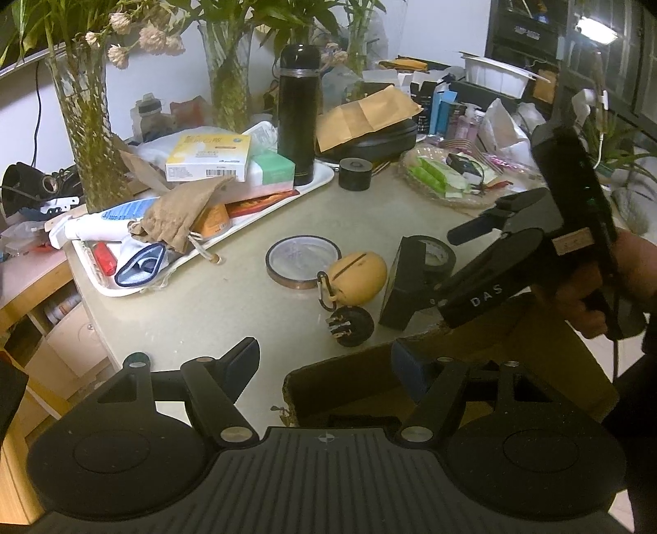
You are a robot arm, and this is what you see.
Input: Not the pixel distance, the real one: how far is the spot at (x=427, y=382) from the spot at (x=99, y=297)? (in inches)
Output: About 14.5 inches.
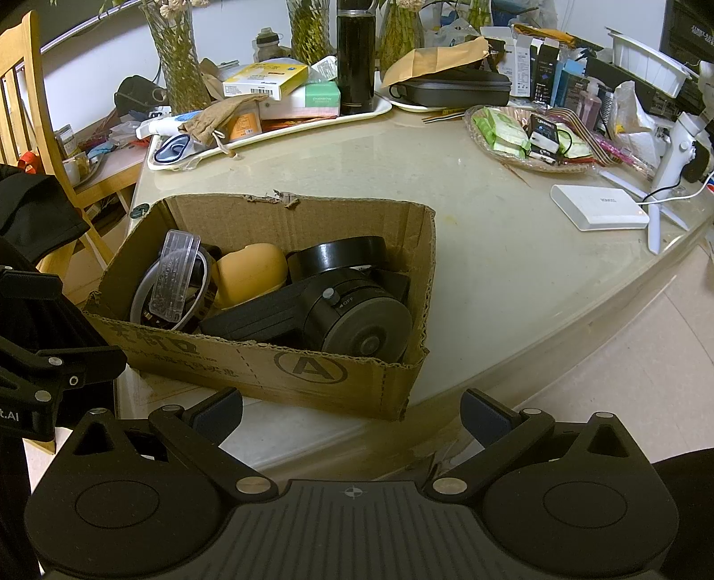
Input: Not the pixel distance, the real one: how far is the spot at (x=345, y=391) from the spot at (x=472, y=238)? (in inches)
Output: About 8.9 inches.
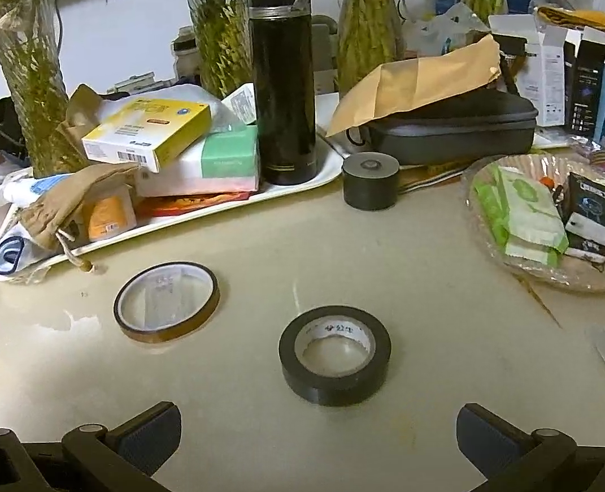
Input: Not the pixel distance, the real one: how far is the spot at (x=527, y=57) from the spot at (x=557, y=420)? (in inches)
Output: About 21.0 inches.
